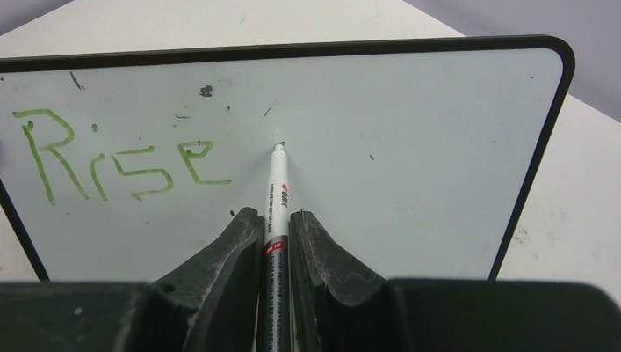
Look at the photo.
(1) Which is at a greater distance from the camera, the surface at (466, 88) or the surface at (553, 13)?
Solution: surface at (553, 13)
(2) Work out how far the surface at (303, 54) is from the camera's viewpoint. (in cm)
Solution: 17.3
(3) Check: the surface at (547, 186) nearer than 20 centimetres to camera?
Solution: no
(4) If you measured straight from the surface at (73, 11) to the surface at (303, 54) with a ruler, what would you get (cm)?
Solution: 46.6
